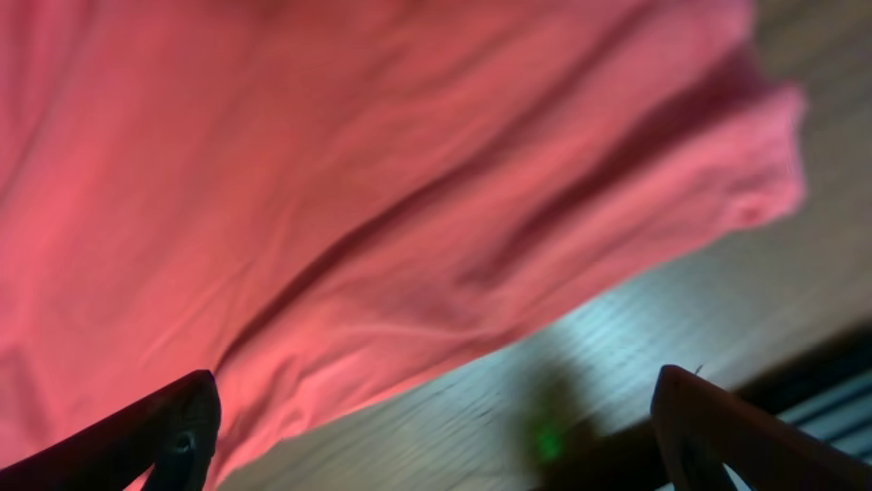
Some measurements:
claw alignment to the red cloth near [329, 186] - 52mm to the left and 6mm up.
the red cloth forward distance from tips along the gripper's axis - 140mm.
